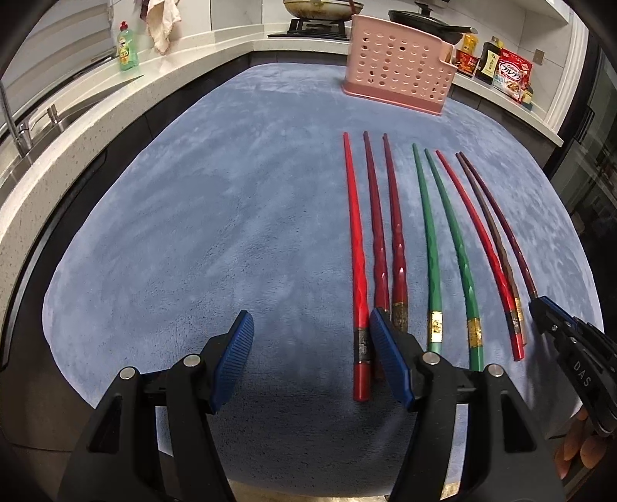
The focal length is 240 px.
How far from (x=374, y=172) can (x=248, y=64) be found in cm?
68.7

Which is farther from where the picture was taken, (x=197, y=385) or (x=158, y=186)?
(x=158, y=186)

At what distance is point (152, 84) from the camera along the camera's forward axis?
0.760ft

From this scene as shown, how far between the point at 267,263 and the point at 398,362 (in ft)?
0.31

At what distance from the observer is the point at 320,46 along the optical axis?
0.51m

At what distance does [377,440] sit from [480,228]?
18.5cm

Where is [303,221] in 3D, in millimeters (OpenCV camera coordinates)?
(-4, -20, 160)

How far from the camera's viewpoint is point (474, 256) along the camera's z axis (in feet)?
0.52

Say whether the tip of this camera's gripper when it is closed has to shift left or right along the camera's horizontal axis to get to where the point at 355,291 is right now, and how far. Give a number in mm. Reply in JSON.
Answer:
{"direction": "right", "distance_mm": 27}

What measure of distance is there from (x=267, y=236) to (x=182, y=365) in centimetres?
9.9

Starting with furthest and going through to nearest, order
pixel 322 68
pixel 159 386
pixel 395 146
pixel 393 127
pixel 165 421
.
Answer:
pixel 322 68 > pixel 393 127 > pixel 395 146 > pixel 165 421 > pixel 159 386

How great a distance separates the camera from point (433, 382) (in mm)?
61

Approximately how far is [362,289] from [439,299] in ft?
0.17

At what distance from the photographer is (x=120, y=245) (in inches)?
5.50

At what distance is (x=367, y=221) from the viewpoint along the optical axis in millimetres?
165

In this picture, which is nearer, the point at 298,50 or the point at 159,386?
the point at 159,386

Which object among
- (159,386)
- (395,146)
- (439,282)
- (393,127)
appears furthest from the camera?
(393,127)

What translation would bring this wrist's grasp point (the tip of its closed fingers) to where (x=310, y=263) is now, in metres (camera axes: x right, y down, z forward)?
(0.001, -0.027, 0.013)

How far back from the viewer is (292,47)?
1.707 feet

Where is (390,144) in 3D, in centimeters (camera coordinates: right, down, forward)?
(9.0, -11.7, 23.2)

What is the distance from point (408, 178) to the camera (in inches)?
7.84

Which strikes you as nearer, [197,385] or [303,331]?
[197,385]

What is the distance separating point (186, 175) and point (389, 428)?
23.6cm

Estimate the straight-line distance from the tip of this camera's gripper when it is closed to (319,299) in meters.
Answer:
0.01

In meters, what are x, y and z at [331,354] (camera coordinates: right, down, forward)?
(0.012, 0.054, 0.114)

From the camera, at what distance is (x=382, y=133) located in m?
0.25

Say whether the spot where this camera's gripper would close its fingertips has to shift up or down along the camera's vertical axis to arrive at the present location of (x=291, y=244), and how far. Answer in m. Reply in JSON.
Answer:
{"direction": "up", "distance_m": 0.039}
